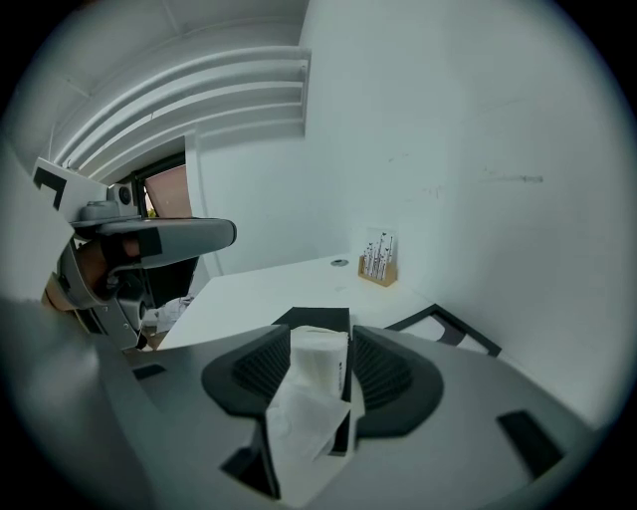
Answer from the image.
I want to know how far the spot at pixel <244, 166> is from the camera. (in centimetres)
101.7cm
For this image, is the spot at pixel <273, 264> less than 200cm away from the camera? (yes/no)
yes
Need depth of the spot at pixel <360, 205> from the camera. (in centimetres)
50.5cm
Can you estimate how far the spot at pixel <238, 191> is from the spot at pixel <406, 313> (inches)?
50.7in
